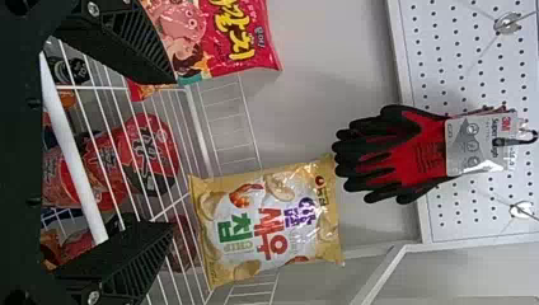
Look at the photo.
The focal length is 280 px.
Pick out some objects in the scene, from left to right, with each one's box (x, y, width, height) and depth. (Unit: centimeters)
1. white wire rack: [42, 38, 236, 267], 50.0 cm
2. red snack bag: [42, 146, 85, 65], 42.3 cm
3. red snack bag: [61, 229, 34, 34], 46.3 cm
4. red snack bag: [81, 128, 47, 65], 42.4 cm
5. red snack bag: [117, 113, 62, 84], 43.6 cm
6. red ramen noodle packet: [130, 0, 151, 102], 36.0 cm
7. red snack bag: [168, 215, 29, 58], 46.3 cm
8. red ramen noodle packet: [189, 155, 154, 133], 42.2 cm
9. red snack bag: [200, 0, 81, 76], 38.3 cm
10. red black work glove: [333, 105, 118, 100], 36.5 cm
11. white pegboard: [389, 0, 150, 241], 39.5 cm
12. metal pegboard hook: [493, 130, 46, 17], 34.7 cm
13. metal pegboard hook: [493, 10, 45, 24], 37.4 cm
14. metal pegboard hook: [510, 201, 29, 20], 41.7 cm

